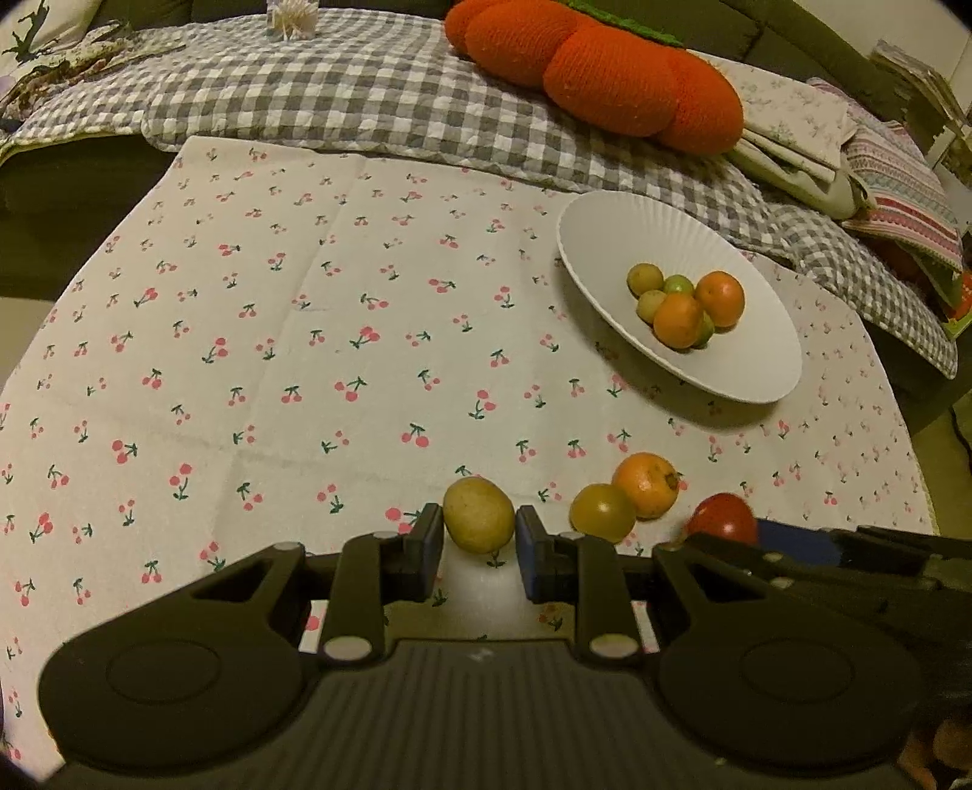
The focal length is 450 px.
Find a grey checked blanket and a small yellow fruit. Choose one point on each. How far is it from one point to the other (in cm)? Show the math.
Grey checked blanket: pixel (365, 92), depth ≈ 34.1 cm
Small yellow fruit: pixel (479, 515), depth ≈ 15.0 cm
Offset in the image plane ≈ 35.1 cm
Depth offset = 34.1 - 15.0 = 19.1 cm
Distance = √(offset in the image plane² + depth offset²) = √(35.1² + 19.1²) = 40.0 cm
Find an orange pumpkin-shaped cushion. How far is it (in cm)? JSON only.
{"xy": [608, 79], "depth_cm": 32.0}
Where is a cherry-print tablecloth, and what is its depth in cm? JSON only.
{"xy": [304, 365], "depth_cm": 23.6}
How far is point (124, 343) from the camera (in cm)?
21.3
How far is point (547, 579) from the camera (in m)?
0.10
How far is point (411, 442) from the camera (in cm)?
22.7
